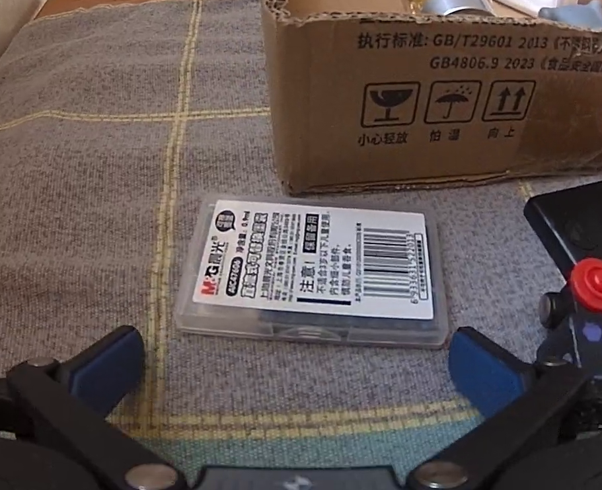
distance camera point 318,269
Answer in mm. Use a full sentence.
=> The camera is separated from point 318,269 by 174 mm.
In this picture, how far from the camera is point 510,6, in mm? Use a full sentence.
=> Point 510,6 has a depth from the camera of 305 mm.
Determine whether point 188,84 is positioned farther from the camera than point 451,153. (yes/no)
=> yes
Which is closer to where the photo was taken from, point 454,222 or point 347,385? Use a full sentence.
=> Between point 454,222 and point 347,385, the one that comes first in depth is point 347,385.
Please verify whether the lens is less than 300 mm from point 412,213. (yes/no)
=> yes
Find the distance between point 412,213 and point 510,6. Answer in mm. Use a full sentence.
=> Between point 412,213 and point 510,6, the distance is 225 mm.
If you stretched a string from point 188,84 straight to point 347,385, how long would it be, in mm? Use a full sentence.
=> The estimated distance from point 347,385 to point 188,84 is 175 mm.
